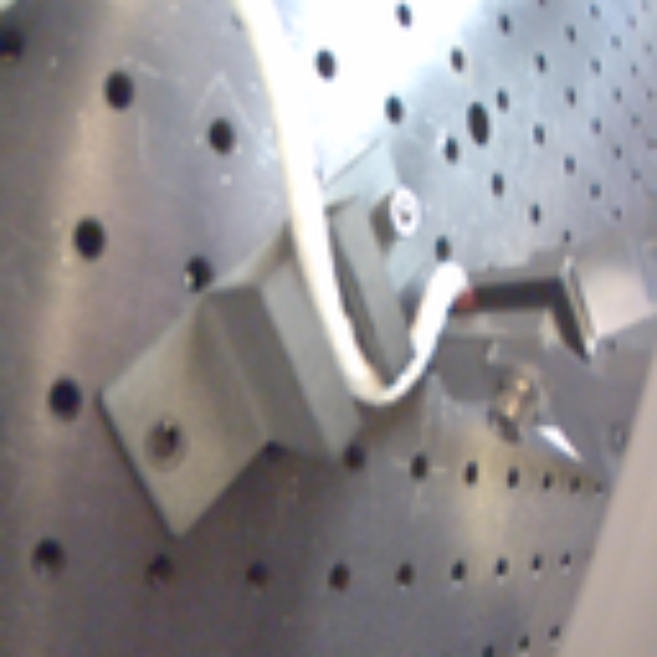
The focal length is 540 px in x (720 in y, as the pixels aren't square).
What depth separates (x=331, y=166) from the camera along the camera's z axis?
0.440 ft

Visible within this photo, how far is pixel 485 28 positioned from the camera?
173 mm

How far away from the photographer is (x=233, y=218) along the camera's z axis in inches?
4.65

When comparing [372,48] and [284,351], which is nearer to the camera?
[284,351]

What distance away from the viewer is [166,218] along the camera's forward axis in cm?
10.9

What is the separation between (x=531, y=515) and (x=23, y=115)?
7.35 inches

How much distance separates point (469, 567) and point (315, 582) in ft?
0.204

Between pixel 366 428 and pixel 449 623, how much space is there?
6.3 centimetres

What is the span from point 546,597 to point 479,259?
0.363 feet

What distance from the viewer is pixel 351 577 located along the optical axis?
0.454ft

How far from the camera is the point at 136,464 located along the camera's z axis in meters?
0.101

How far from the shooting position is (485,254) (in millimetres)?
171

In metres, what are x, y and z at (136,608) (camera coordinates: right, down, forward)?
(-0.042, 0.044, 0.104)

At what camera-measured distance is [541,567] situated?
0.196 meters

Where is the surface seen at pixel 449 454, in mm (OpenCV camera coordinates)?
(35, 28, 161)

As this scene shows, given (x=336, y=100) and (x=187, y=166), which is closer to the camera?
(x=187, y=166)

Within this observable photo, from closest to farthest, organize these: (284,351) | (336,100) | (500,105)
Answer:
(284,351)
(336,100)
(500,105)

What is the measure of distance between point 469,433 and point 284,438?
0.248 ft

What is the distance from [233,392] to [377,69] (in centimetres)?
7.8

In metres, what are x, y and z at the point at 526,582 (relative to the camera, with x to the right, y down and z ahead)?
(0.073, 0.072, 0.189)

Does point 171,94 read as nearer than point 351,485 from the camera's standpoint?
Yes

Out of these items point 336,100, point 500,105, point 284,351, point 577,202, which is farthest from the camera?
point 577,202

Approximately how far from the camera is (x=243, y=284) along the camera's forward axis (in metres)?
0.096
